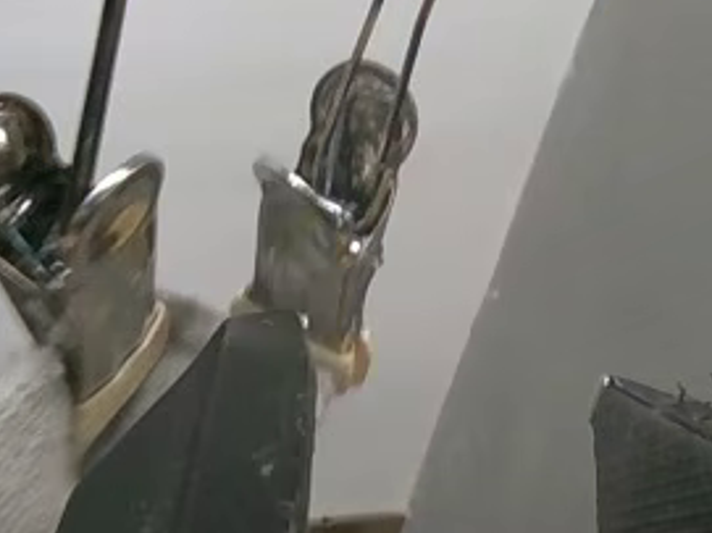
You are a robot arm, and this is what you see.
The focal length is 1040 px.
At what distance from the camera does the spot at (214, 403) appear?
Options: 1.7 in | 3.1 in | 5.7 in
3.1 in
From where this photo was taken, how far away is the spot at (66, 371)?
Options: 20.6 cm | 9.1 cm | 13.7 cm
13.7 cm
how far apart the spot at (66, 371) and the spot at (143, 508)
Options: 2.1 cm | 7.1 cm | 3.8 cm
7.1 cm
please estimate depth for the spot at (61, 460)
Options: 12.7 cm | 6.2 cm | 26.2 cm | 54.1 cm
12.7 cm
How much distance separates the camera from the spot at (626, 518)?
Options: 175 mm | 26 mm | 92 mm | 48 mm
92 mm
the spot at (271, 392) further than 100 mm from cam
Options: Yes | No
No
